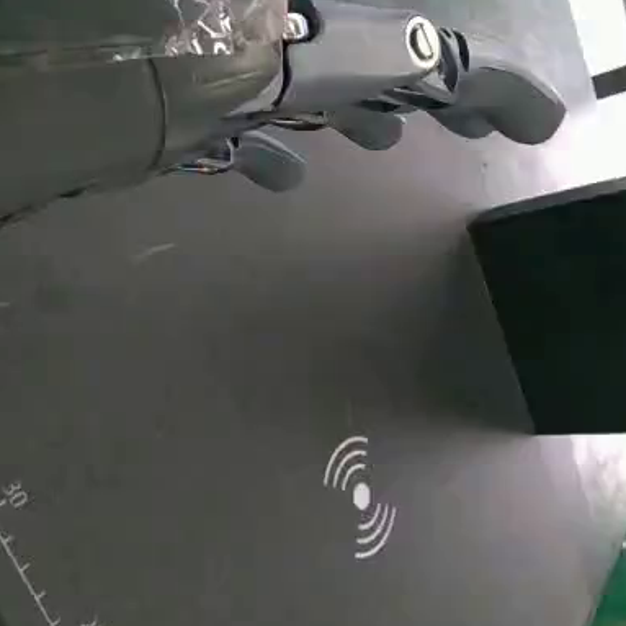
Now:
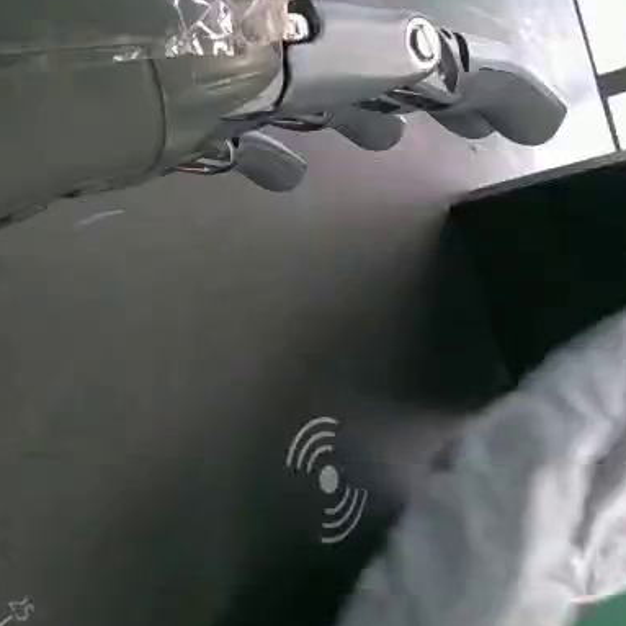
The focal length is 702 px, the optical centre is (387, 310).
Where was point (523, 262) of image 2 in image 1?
[538, 279]
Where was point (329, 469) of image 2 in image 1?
[361, 487]
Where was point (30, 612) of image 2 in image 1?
out of view
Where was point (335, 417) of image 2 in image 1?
[367, 436]
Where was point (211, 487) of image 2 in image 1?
[257, 509]
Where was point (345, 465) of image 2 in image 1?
[376, 481]
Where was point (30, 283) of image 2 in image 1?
[93, 318]
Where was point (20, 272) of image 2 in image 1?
[85, 307]
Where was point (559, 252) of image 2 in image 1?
[574, 270]
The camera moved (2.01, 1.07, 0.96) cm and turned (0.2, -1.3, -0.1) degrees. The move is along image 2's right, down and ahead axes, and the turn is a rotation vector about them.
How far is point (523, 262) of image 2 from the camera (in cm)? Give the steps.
Same point in image 1: (538, 279)
Lens distortion: small
Corrected for the turn = (538, 279) rotated by (-0.2, 1.3, 0.1) degrees = (555, 282)
Parallax in x = 555 - 523 = 32 px
Pixels from centre = 555 - 387 = 168 px
Depth = (focal length * move right - pixels from centre * move ahead) / parallax = (702 * 2.01 - 168 * 0.96) / 32 = (1411.02 - 161.28) / 32 = 1249.74 / 32 = 39.1 cm
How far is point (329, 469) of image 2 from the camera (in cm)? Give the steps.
Same point in image 1: (361, 487)
Lens distortion: small
Corrected for the turn = (361, 487) rotated by (-0.2, 1.3, 0.1) degrees = (377, 489)
Parallax in x = 377 - 329 = 48 px
Pixels from centre = 377 - 387 = -10 px
Depth = (focal length * move right - pixels from centre * move ahead) / parallax = (702 * 2.01 - (-10) * 0.96) / 48 = (1411.02 - (-9.6)) / 48 = 1420.62 / 48 = 29.6 cm
